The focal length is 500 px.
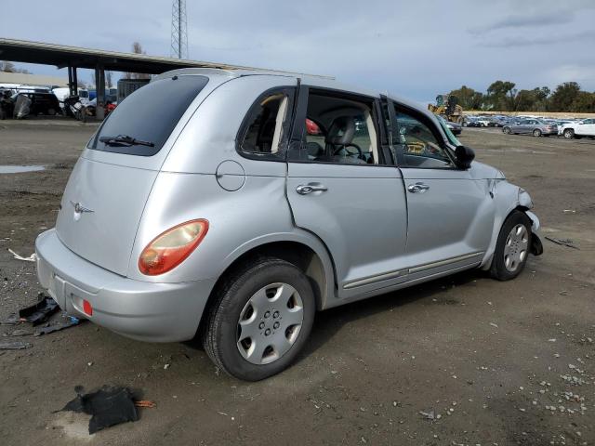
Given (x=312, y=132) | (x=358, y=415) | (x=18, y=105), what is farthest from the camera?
(x=18, y=105)

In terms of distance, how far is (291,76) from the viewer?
331 cm

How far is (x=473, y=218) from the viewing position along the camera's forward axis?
14.4 feet

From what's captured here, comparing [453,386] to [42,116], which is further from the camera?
[42,116]

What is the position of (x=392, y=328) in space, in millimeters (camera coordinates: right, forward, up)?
(746, 3928, -826)

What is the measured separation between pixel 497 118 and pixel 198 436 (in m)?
63.5

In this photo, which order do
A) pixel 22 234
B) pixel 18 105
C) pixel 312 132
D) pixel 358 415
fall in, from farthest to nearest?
pixel 18 105
pixel 22 234
pixel 312 132
pixel 358 415

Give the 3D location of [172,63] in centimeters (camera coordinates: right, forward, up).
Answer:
(-846, 3394, 1079)

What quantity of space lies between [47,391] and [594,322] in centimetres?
413

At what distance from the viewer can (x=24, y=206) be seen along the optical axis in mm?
7527

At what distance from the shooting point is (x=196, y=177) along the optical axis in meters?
2.76

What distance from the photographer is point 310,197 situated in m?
3.15

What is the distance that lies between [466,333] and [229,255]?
2147mm

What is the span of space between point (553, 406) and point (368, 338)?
127cm

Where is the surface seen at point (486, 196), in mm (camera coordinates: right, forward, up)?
(1701, 4512, 238)

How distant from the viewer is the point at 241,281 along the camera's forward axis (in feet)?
9.40

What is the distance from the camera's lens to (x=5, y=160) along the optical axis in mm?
12656

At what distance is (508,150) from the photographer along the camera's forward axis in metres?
25.5

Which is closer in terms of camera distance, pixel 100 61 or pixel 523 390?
pixel 523 390

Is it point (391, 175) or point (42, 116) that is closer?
point (391, 175)

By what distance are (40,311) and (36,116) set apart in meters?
34.9

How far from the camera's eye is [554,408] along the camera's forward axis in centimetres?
294

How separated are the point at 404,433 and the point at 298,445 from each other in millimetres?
579
